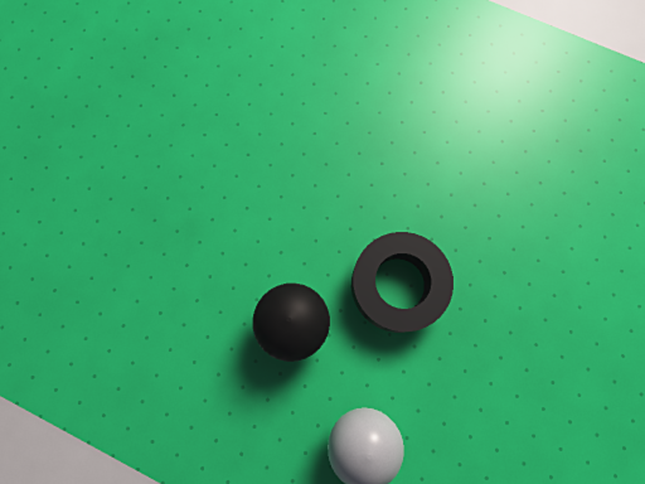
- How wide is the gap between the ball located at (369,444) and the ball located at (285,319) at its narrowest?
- 36 mm
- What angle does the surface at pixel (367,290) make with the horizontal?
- 0 degrees
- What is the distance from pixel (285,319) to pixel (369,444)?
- 73 mm
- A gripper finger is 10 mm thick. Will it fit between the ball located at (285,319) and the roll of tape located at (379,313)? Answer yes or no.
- yes
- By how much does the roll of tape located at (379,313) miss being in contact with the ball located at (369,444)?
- 43 mm
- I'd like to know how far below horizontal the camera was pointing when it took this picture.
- 77 degrees
